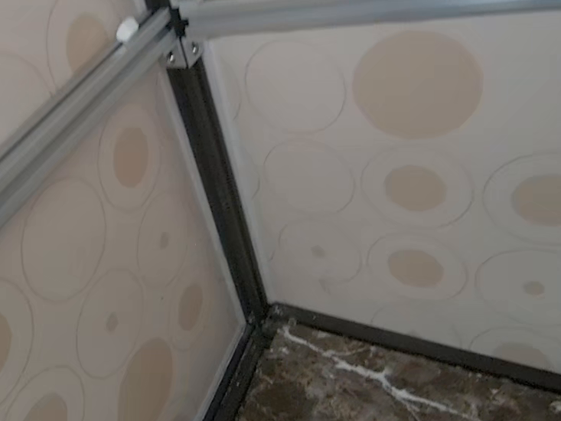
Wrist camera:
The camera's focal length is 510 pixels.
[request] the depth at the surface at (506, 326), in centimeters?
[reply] I'd estimate 65.6 centimeters.
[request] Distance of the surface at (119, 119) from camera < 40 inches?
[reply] yes
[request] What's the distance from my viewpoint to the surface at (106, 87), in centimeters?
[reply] The surface at (106, 87) sits about 41.4 centimeters away.
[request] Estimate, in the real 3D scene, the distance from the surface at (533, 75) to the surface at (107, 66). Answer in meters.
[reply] It's about 0.341 meters.
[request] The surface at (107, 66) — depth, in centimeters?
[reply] Close to 41.1 centimeters.
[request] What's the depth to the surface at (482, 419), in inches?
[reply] About 24.2 inches.
